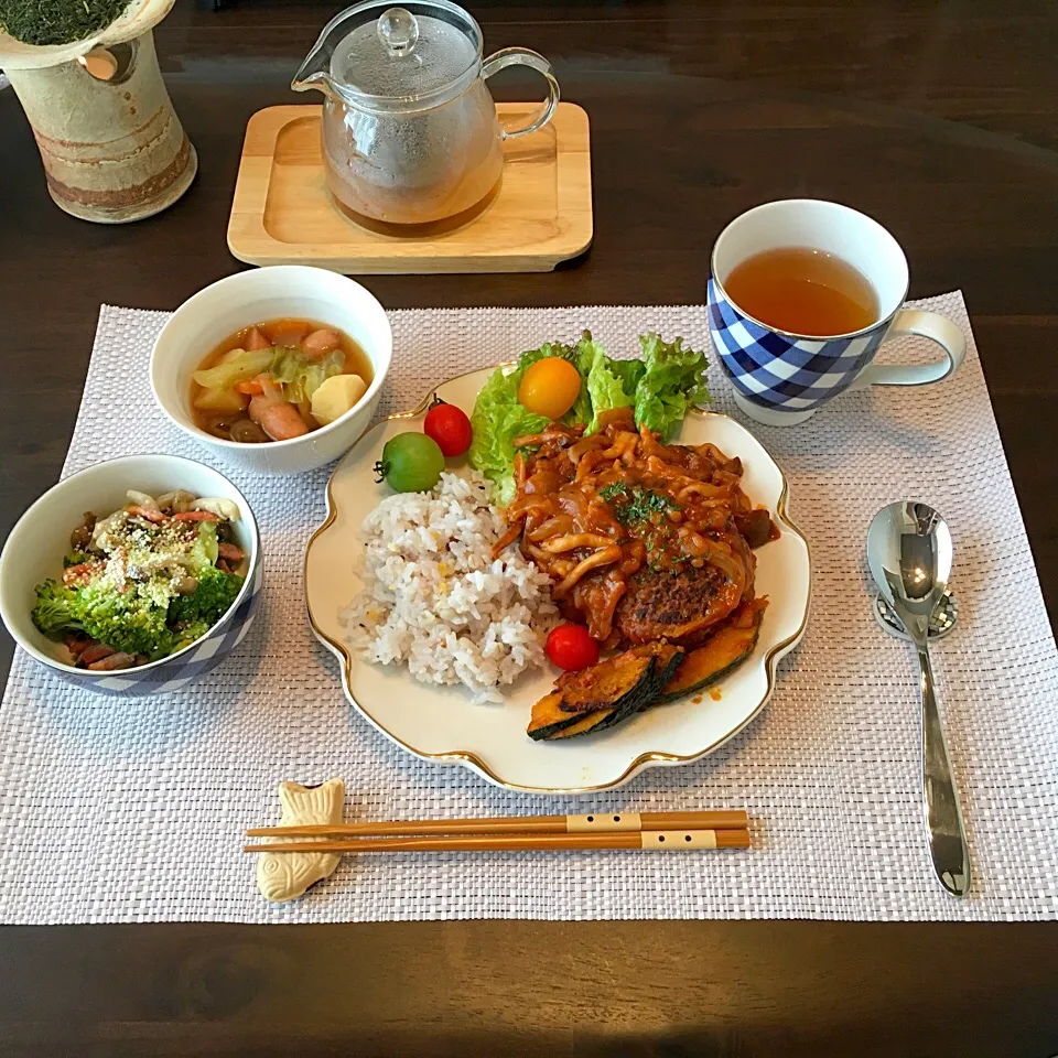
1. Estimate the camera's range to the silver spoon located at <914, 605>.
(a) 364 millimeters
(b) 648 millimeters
b
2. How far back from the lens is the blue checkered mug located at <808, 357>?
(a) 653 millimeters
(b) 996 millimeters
a
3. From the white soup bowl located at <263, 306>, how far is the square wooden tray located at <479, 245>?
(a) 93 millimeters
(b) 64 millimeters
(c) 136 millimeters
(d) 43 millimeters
c
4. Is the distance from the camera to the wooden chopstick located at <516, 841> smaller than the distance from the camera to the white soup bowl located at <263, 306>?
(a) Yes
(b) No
a
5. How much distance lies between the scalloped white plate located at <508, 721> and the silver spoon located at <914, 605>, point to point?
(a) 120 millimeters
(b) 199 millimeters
b
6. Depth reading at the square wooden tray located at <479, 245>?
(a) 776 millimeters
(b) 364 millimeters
a
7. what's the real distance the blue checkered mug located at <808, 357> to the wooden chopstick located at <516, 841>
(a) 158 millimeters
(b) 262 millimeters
b
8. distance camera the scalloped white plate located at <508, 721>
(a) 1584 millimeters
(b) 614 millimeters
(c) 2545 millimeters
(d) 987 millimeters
b
